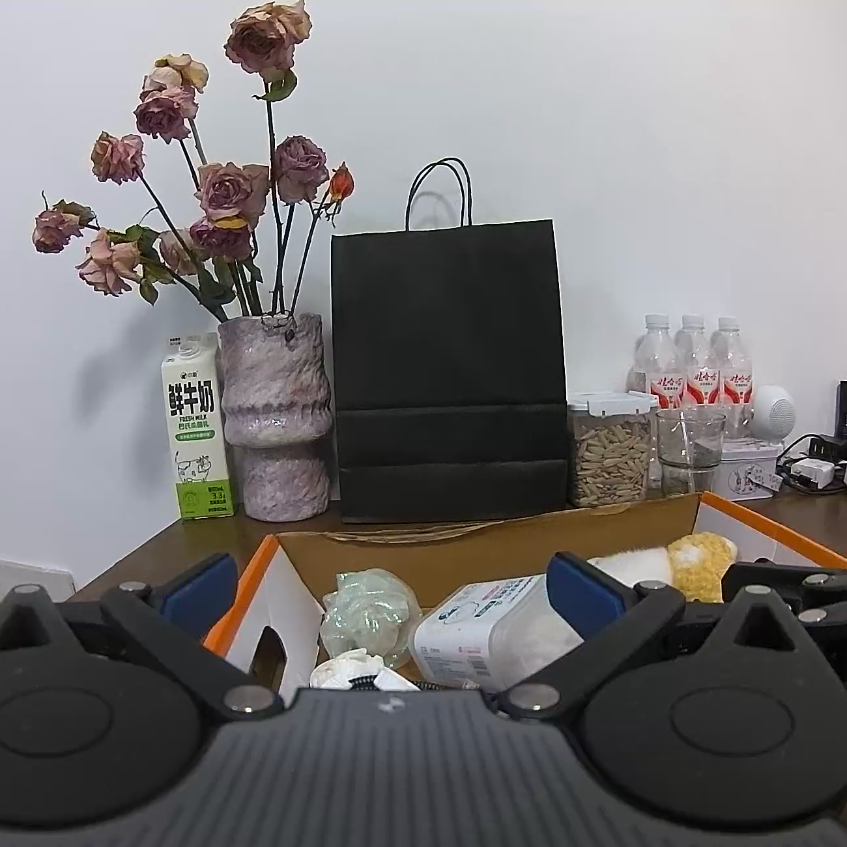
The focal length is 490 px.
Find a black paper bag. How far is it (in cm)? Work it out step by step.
Position in the image: (445, 322)
Edges: (334, 352), (561, 341)
Apparent size = √((561 − 334)² + (352 − 341)²) = 227 px
Physical size ≈ 25.0 cm
Distance from the camera = focal length × physical size / apparent size = 490 × 25.0 / 227 = 54.0 cm
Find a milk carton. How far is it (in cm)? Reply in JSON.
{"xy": [188, 369], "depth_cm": 56.6}
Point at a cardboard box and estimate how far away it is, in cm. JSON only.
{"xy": [293, 569], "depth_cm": 32.2}
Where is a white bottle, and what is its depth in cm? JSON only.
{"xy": [695, 351], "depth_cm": 57.0}
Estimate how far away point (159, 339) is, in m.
0.667
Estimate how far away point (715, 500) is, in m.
0.309
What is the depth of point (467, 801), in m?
0.040
